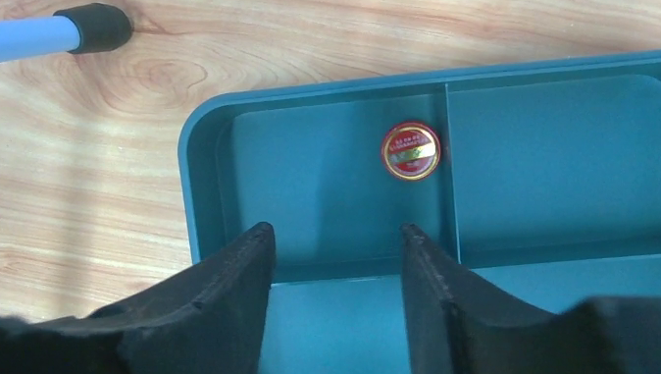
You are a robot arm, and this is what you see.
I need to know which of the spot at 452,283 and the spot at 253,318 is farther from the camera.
the spot at 253,318
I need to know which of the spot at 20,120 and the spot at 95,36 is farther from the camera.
the spot at 20,120
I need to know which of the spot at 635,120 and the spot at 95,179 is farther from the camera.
the spot at 95,179
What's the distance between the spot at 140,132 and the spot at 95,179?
roughly 3.2 cm
